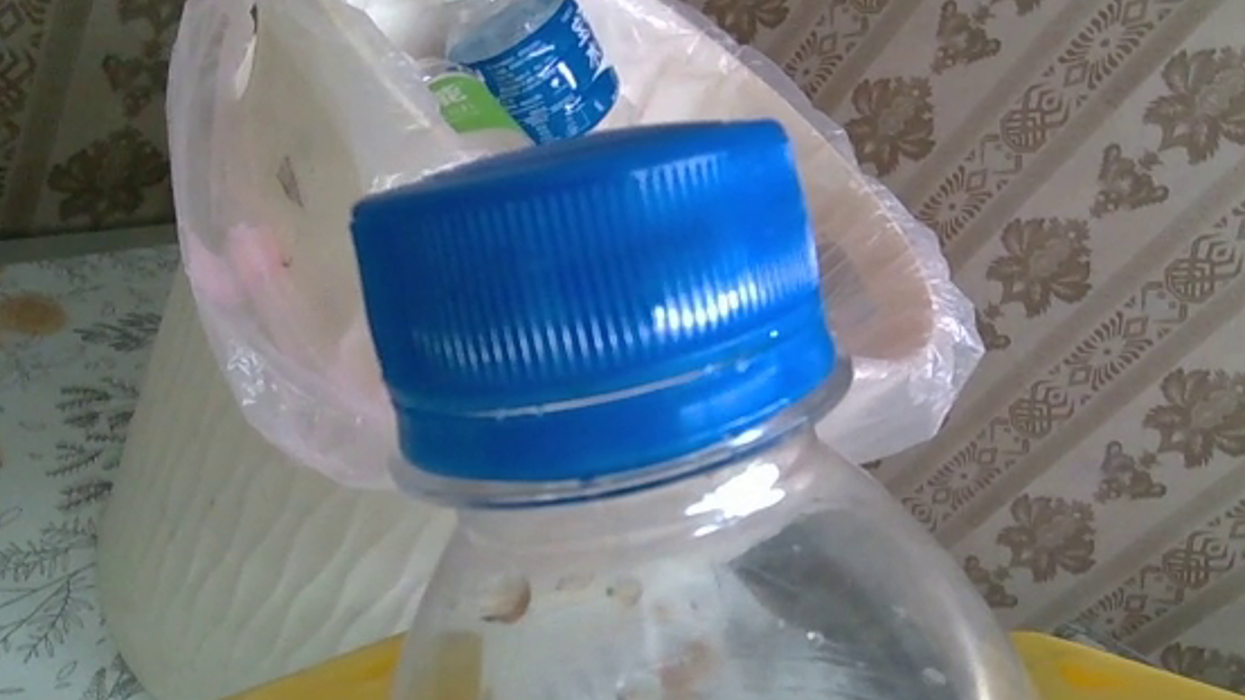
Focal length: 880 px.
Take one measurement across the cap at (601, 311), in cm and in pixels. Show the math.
Real size ≈ 3.8 cm
Opposite edges: (382, 366), (817, 258)
Size in pixels = sqrt((817 - 382)^2 + (366 - 258)^2) = 448 px
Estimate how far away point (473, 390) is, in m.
0.068
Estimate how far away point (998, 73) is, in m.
0.562
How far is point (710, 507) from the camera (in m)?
0.071
